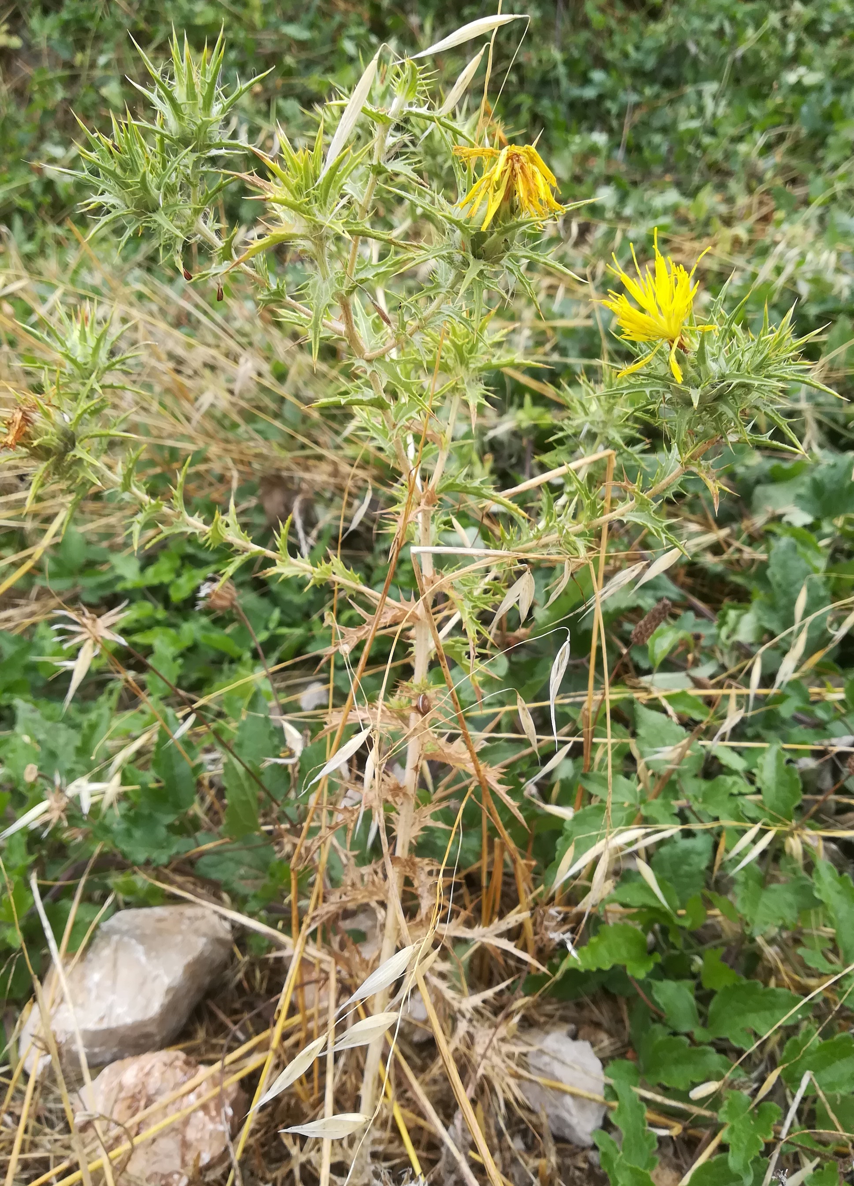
Which of the two, the ivy-shaped leaf seen at x=750, y=1012 or the yellow flower head seen at x=656, y=306, is further from the camera?
A. the ivy-shaped leaf B. the yellow flower head
Answer:
A
Tell me if the yellow flower head seen at x=656, y=306 would slide into a 8 cm opening without touching the sides.
A. No B. Yes
Answer:
B
Would the dried thistle head seen at x=87, y=638 make it through a 1.4 cm-wide passage?
A. No B. Yes
Answer:
A
Tell me: the broad green leaf seen at x=629, y=1128 or the small stone seen at x=136, y=983, which is nearer the camera?
A. the small stone B. the broad green leaf
Answer:
B
How wide does the small stone seen at x=136, y=983 measure?
A. 5.7 cm B. 2.5 cm C. 3.8 cm D. 1.6 cm
Answer:
A
In the real world, how long is the small stone seen at x=136, y=983?
A. 17.7 cm B. 10.5 cm
Answer:
B
